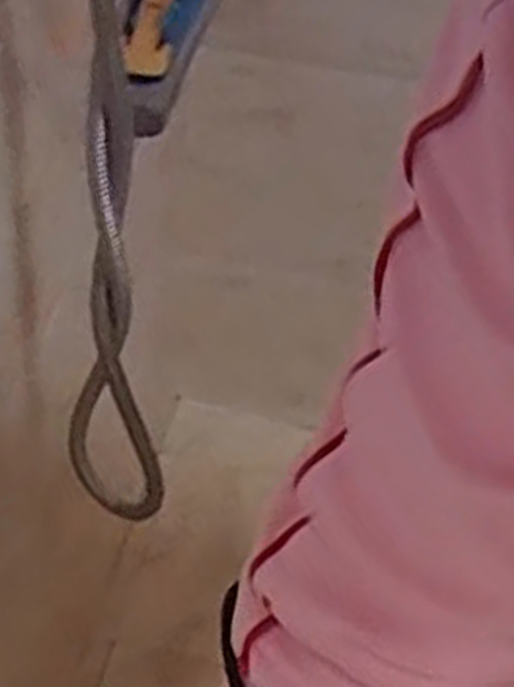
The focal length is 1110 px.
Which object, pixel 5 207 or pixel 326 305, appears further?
pixel 326 305

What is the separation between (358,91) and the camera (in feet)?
4.441

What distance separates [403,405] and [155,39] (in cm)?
61.4

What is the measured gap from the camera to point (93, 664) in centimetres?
124.4

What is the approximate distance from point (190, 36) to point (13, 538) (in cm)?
44.7

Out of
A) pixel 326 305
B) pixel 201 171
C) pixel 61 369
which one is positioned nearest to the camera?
pixel 61 369

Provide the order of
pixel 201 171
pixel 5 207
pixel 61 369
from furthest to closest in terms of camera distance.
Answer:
pixel 201 171 > pixel 61 369 > pixel 5 207

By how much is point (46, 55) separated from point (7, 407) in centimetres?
26.6

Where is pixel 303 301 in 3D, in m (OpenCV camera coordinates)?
(0.063, -0.057, 1.522)

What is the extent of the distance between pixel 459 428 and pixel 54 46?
502 mm

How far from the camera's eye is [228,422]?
155.0 cm

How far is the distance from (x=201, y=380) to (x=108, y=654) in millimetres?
381

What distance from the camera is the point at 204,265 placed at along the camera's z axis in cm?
138.5

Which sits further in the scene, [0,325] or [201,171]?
[201,171]

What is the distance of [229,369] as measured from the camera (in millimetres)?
1519

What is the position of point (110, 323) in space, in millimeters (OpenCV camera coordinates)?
(-96, -13, 722)

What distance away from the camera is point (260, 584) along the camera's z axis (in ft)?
1.272

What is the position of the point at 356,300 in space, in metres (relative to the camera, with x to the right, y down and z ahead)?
(0.139, -0.061, 1.555)

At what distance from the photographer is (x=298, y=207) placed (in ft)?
4.646

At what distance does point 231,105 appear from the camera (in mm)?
1225

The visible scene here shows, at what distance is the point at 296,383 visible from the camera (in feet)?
5.231

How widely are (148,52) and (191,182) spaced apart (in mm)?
401

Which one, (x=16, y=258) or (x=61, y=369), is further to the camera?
(x=61, y=369)
